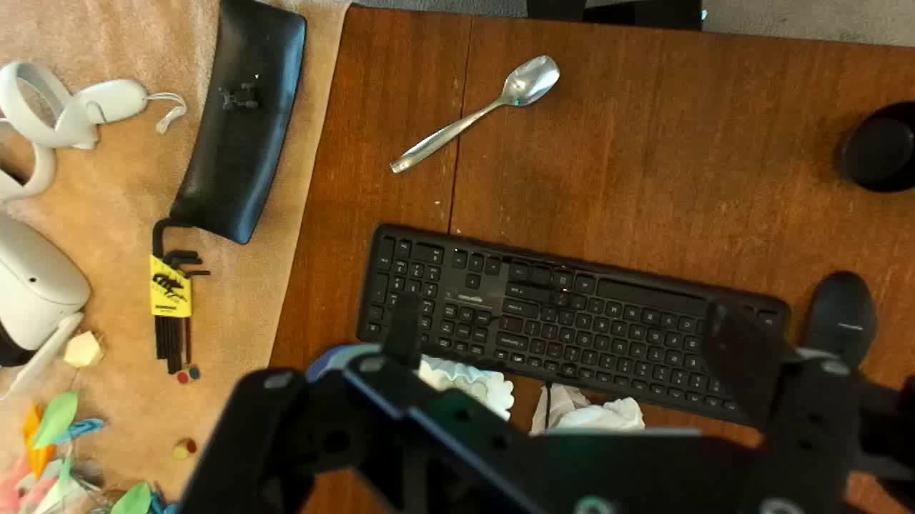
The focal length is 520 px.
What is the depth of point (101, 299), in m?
0.679
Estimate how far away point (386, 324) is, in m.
0.602
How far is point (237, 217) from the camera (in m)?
0.598
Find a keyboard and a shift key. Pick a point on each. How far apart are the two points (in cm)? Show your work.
Keyboard: at (560, 320), depth ≈ 57.1 cm
Shift key: at (512, 341), depth ≈ 58.2 cm
Gap across the image ≈ 5.7 cm
Depth gap = 58.2 − 57.1 = 1.1 cm
Total distance = √(gap across the image² + depth gap²) = √(5.7² + 1.1²) = 5.8 cm
